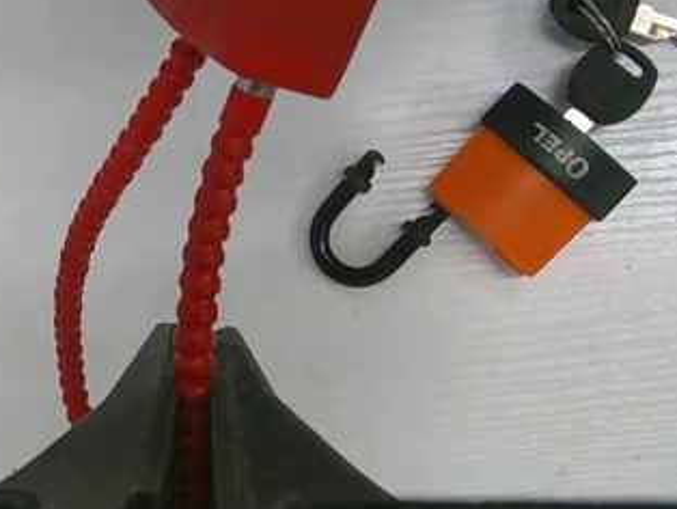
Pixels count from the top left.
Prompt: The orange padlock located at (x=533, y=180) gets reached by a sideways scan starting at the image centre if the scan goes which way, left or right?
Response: right

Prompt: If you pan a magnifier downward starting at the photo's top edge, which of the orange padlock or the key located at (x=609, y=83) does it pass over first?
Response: the key

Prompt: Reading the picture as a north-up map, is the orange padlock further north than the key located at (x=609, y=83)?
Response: no

